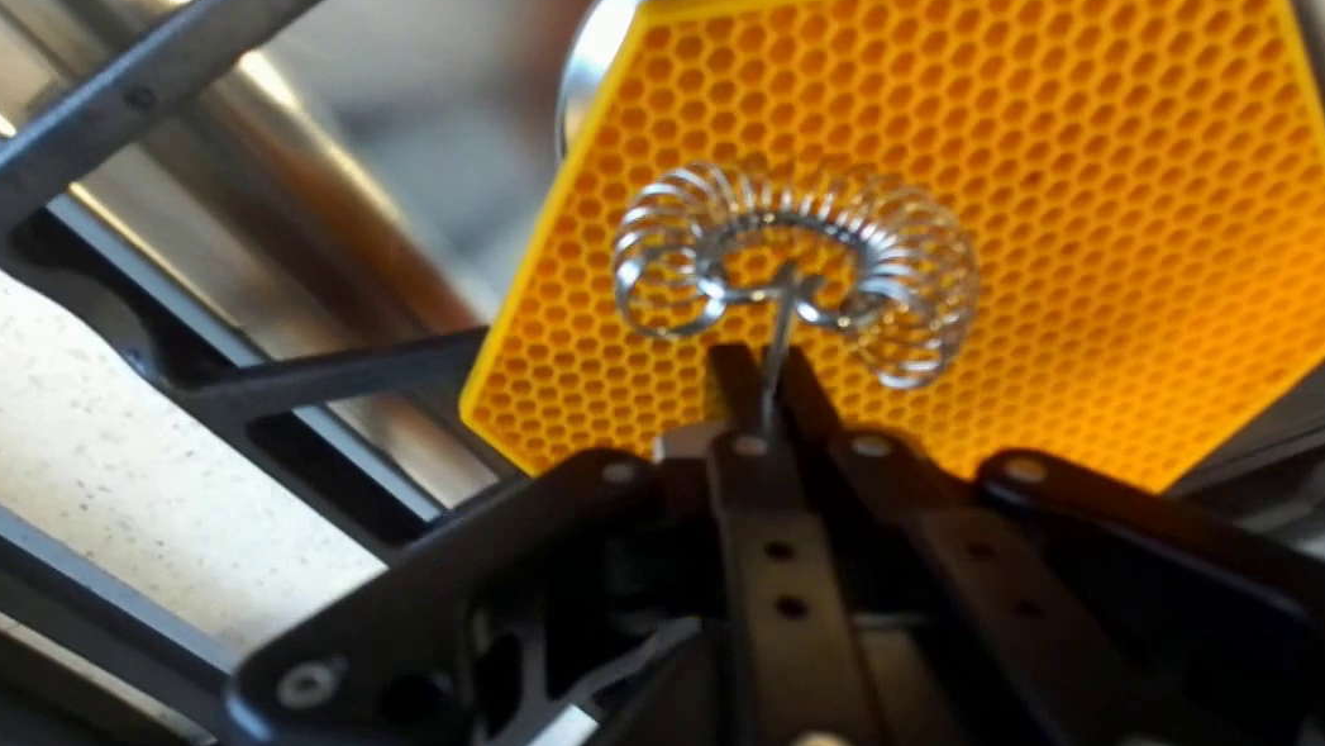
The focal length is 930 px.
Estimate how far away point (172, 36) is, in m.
0.16
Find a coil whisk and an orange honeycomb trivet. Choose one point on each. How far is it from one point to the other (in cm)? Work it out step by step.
Coil whisk: at (711, 214), depth ~ 16.4 cm
Orange honeycomb trivet: at (1061, 75), depth ~ 15.8 cm
Gap in the image plane ~ 6.3 cm
Depth gap = 16.4 - 15.8 = 0.6 cm
Total distance = sqrt(gap in the image plane**2 + depth gap**2) = sqrt(6.3**2 + 0.6**2) = 6.3 cm
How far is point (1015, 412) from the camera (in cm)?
20.9
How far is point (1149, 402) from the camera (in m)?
0.21
